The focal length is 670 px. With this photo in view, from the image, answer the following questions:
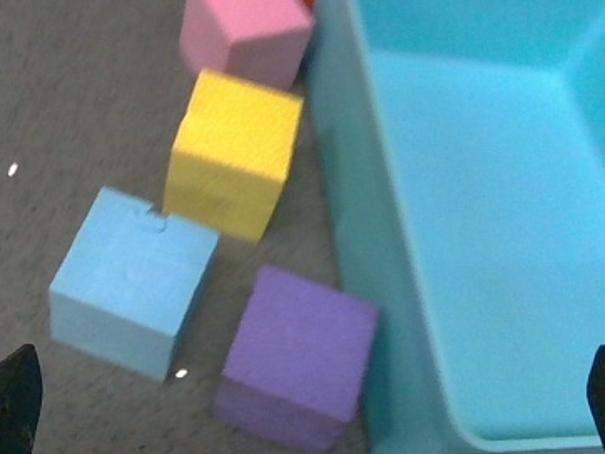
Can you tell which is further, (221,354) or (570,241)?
(570,241)

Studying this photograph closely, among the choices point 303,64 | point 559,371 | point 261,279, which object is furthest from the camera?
point 303,64

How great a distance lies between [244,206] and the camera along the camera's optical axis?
0.351 meters

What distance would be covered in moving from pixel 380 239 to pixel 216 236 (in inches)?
3.04

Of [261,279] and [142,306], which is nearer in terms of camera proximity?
[142,306]

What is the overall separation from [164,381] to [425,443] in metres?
0.127

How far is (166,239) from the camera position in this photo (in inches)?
11.91

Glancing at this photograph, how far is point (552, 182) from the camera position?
1.553ft

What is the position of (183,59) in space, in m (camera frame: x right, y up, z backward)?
(-0.081, 0.113, -0.440)

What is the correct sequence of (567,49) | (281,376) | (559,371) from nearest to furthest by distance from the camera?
(281,376), (559,371), (567,49)

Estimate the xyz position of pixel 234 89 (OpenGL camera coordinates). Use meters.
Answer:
(-0.036, 0.073, -0.351)

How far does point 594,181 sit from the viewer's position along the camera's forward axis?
48.6 centimetres

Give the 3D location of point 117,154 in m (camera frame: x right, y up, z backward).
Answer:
(-0.109, 0.043, -0.386)

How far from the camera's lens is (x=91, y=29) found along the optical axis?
0.432m

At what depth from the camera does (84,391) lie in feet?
1.020

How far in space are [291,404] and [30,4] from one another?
1.063 feet

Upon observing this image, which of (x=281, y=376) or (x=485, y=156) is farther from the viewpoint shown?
(x=485, y=156)

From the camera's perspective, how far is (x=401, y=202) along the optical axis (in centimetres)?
29.5

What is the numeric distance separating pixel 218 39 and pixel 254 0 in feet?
0.115

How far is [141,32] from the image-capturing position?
444 millimetres

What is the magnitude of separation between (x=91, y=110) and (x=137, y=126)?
0.030 m

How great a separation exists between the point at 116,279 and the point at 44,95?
168 mm

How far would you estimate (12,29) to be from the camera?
0.414 m
